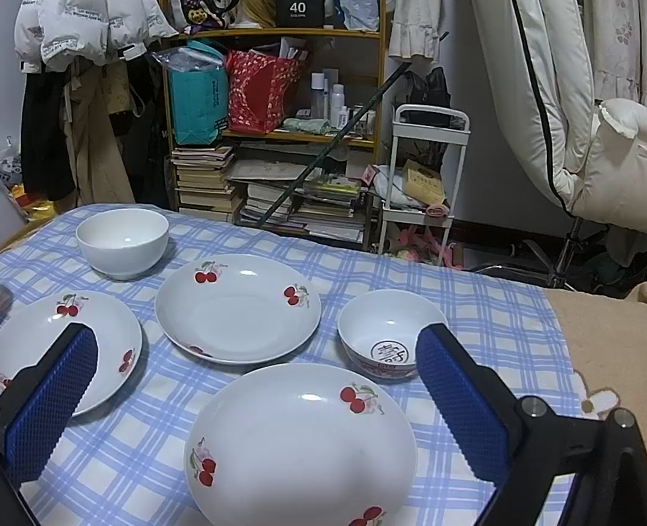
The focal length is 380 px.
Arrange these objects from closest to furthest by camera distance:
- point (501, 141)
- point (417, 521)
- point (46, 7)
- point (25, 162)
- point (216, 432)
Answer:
point (417, 521), point (216, 432), point (46, 7), point (25, 162), point (501, 141)

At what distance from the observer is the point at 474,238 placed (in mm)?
1452

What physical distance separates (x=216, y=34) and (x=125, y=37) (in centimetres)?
27.9

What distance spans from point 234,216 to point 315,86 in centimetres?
51.2

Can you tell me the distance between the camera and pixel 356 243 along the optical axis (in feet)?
4.128

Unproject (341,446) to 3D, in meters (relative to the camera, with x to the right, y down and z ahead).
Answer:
(0.022, 0.166, 0.314)

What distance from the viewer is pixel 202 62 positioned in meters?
0.956

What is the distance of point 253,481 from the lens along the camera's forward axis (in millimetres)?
276

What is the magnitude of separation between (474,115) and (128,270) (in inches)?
48.90

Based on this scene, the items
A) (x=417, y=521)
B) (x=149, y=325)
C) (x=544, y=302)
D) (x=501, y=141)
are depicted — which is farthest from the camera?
(x=501, y=141)

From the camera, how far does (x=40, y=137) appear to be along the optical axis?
89.4cm

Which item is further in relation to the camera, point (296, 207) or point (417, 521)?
point (296, 207)

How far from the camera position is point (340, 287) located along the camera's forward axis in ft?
1.653

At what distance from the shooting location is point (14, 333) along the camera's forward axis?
1.084 feet

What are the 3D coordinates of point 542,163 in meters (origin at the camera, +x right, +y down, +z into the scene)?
(0.484, -0.193, 0.699)

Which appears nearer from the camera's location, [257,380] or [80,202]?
[257,380]

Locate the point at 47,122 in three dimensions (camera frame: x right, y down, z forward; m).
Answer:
(-0.856, -0.427, 0.888)

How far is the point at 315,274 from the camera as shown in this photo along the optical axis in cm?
52.5

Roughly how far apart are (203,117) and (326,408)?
98.2cm

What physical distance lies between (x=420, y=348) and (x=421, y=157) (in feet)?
3.678

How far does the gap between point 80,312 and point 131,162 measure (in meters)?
0.953

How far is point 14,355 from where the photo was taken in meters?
0.318
